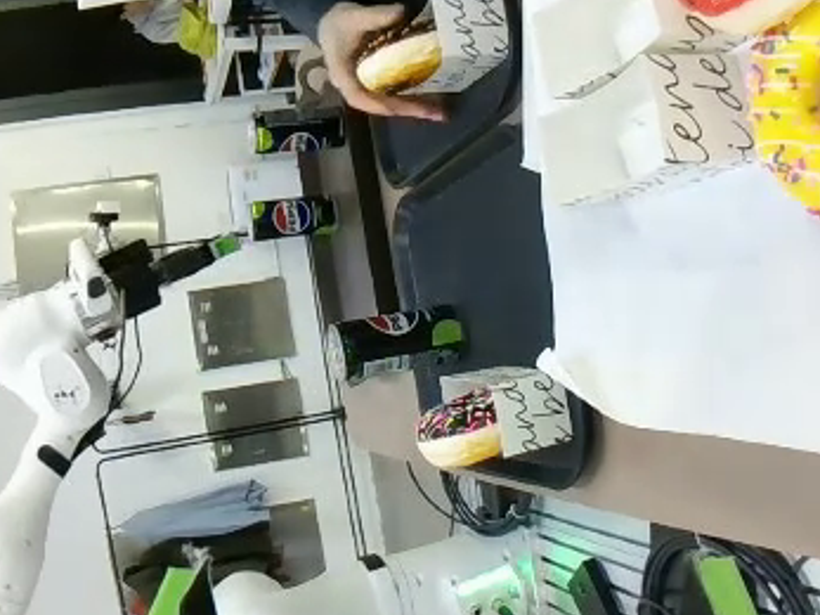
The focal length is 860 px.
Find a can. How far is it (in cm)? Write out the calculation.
Pixel: (388, 344)
Opposite edges: (329, 357), (462, 325)
Span in pixels = √((462 − 329)² + (357 − 325)²) = 137 px
Real span ≈ 12.2 cm
Distance from the camera = focal length × real span / span in pixels = 860 × 12.2 / 137 = 76.6 cm
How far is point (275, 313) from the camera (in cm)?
328.1
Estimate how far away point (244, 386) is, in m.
3.21
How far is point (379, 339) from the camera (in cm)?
74.0
